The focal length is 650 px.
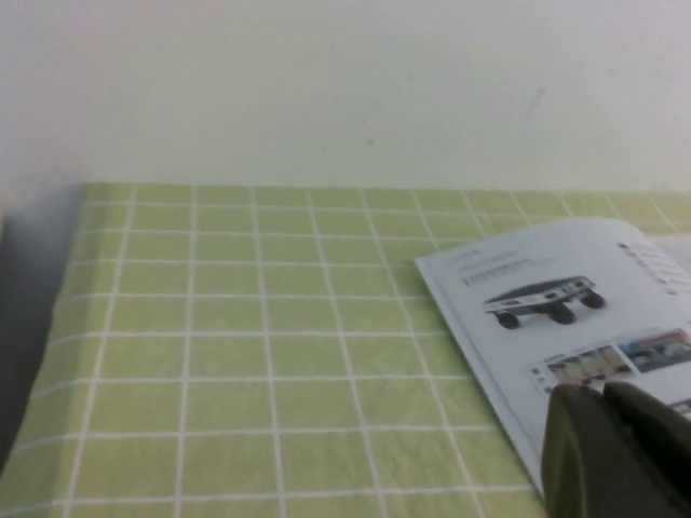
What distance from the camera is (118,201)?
1.720 feet

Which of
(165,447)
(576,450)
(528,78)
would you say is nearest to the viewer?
(576,450)

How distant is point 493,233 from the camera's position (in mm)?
561

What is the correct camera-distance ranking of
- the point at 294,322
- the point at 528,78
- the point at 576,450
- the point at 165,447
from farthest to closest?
the point at 528,78
the point at 294,322
the point at 165,447
the point at 576,450

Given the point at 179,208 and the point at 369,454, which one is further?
the point at 179,208

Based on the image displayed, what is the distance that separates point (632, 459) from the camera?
0.075 meters

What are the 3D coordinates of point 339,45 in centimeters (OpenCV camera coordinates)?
(-0.1, -17.3, 50.7)

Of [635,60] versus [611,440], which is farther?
[635,60]

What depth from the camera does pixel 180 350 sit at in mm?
394

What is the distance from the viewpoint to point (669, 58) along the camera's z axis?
57.0 cm

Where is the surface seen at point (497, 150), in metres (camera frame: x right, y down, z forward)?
(0.142, -0.108, 0.597)

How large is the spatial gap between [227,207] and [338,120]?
11.8 cm

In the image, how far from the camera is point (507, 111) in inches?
22.59

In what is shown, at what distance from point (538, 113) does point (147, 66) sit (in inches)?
13.06

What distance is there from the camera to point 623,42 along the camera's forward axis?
1.812ft

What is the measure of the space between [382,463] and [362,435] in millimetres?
21

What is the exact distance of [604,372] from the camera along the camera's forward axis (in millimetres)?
386

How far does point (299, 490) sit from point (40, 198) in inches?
13.96

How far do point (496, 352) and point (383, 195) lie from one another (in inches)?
8.60

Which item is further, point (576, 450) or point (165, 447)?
point (165, 447)

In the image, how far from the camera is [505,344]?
41.7 centimetres

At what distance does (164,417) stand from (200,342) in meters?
0.062

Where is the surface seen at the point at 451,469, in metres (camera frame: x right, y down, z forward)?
(0.058, 0.106, 0.346)
